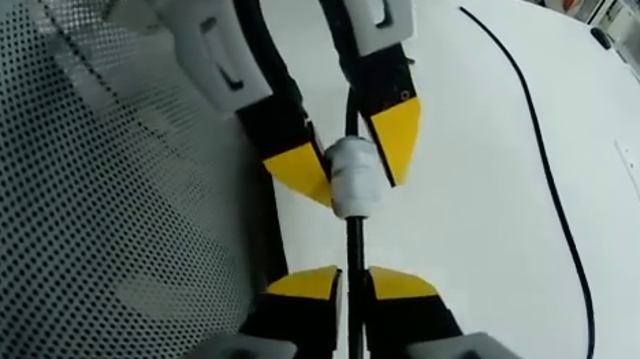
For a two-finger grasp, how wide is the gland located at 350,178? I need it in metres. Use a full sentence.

To fit around the gland located at 350,178, the fingers should spread 0.021 metres.

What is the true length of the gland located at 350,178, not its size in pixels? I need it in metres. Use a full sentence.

The physical length of the gland located at 350,178 comes to roughly 0.033 metres.

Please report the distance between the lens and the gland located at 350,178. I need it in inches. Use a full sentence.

The gland located at 350,178 appears at a camera distance of 4.5 inches.

